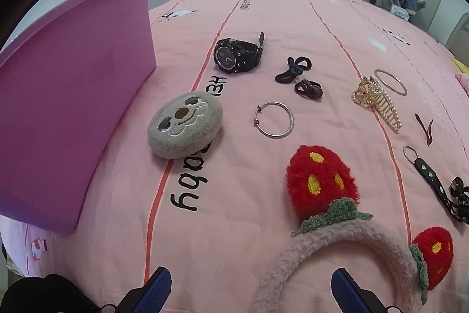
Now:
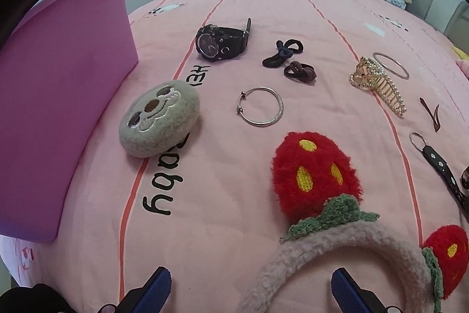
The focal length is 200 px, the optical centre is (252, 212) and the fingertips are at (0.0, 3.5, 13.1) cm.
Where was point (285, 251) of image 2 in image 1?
[298, 241]
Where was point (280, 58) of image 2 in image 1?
[291, 75]
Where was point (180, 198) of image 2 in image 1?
[205, 197]
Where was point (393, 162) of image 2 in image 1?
[387, 172]
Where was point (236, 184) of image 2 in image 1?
[254, 187]
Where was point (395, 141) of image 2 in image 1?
[389, 154]
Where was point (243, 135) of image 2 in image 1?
[260, 145]
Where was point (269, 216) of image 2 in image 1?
[282, 214]
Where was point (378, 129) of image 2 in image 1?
[375, 142]
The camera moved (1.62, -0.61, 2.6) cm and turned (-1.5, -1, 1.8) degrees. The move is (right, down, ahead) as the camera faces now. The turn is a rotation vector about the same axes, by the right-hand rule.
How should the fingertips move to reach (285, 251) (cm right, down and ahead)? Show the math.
In image 1: (298, 241)
Lens distortion: small
Corrected for the turn = (298, 241) rotated by (1.5, 1, -1.8) degrees = (302, 234)
Shift in x = 302 - 285 = 17 px
Pixels from centre = 302 - 252 = 50 px
Depth = (focal length * move right - pixels from centre * move ahead) / shift = (200 * 1.62 - 50 * 2.6) / 17 = (324 - 130) / 17 = 194 / 17 = 11.4 cm
Right of the camera = (x - centre x) * depth / focal length = (285 - 252) * 11.4 / 200 = 1.9 cm
Down from the camera = (y - centre y) * depth / focal length = (251 - 212) * 11.4 / 200 = 2.2 cm
From the fingertips = (right, down, depth) - fingertips = (1.9, 2.2, 11.4) - (0.0, 3.5, 13.1) = (1.9, -1.3, -1.7) cm
Would the fingertips close on that exact spot? maybe
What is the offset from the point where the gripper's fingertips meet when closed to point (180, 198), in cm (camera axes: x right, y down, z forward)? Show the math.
In image 1: (205, 197)
Lens distortion: too large to triangulate
Estimated depth: about 14.3 cm
Right of the camera: about -5.4 cm
Down from the camera: about -1.1 cm
From the fingertips = (right, down, depth) - fingertips = (-5.4, -1.1, 14.3) - (0.0, 3.5, 13.1) = (-5.4, -4.6, 1.2) cm
Would the fingertips close on that exact spot? no
